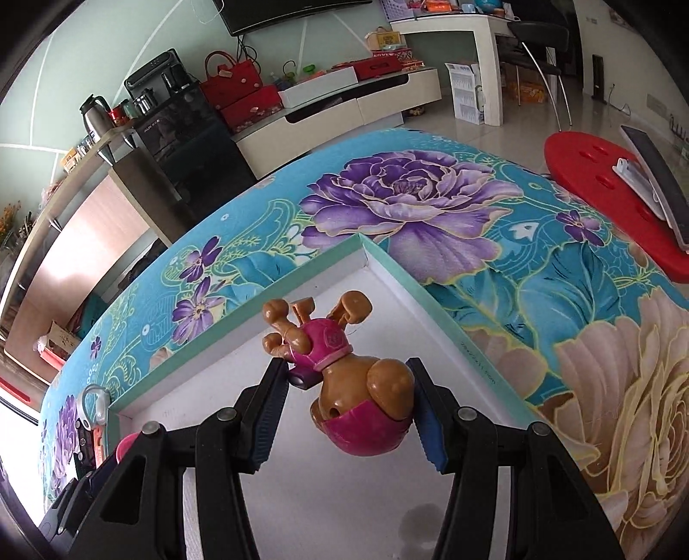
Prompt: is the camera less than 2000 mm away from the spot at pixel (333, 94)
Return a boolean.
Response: true

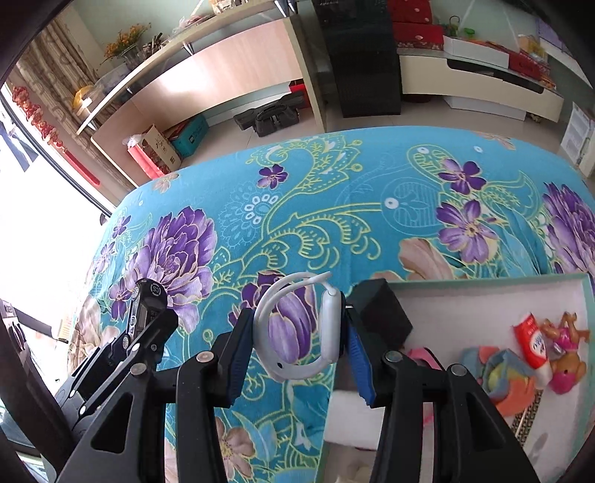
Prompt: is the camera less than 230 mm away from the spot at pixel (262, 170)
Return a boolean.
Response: false

